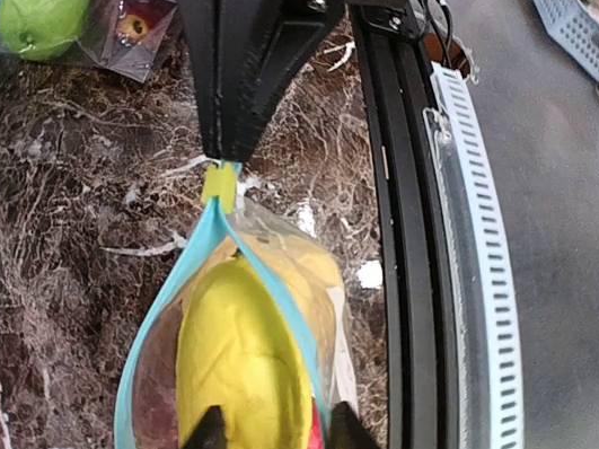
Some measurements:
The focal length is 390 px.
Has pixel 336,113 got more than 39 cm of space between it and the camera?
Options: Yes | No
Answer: No
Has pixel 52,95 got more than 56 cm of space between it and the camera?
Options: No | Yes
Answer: No
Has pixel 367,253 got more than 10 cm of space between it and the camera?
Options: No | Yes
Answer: Yes
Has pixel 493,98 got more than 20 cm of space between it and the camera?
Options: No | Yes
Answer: Yes
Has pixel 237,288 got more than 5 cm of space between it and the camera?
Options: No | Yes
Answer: Yes
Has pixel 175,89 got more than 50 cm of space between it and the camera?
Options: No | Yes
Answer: No
